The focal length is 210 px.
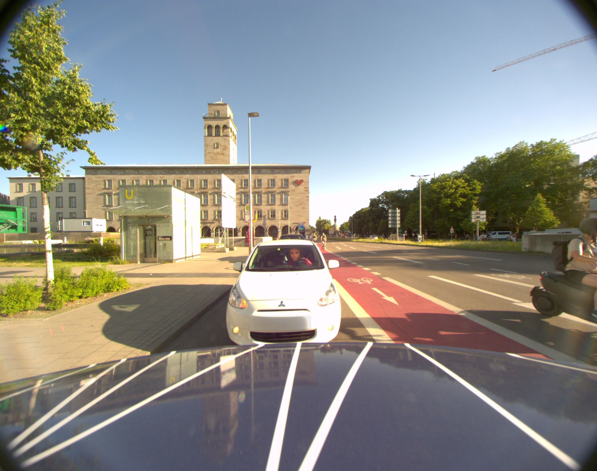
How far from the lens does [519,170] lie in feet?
175

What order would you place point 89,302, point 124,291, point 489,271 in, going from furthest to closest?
1. point 489,271
2. point 124,291
3. point 89,302

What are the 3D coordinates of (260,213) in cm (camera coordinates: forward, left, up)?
(5610, 1050, 656)

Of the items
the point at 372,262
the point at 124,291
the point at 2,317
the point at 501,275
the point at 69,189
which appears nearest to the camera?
the point at 2,317

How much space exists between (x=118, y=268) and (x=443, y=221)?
59859 millimetres

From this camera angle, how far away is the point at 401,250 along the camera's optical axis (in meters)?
19.0

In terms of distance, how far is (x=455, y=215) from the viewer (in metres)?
50.5

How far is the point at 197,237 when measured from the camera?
46.7 feet

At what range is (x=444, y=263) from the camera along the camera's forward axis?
11.0 m

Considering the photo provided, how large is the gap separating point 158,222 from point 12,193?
86.2 meters

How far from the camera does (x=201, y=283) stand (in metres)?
7.07

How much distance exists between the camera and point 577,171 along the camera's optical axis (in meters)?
55.9

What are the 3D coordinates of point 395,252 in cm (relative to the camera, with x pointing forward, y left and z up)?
(1733, -792, -122)

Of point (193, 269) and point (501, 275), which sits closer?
point (501, 275)

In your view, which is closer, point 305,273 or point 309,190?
point 305,273

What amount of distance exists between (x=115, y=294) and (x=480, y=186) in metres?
64.3

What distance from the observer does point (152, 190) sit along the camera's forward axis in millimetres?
11228

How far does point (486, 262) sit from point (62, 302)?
1577 cm

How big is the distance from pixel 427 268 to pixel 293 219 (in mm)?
47621

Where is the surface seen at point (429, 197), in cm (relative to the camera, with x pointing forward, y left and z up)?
(5279, -3278, 1025)

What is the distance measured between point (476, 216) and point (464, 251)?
2067 cm

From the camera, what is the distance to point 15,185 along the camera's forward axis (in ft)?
190
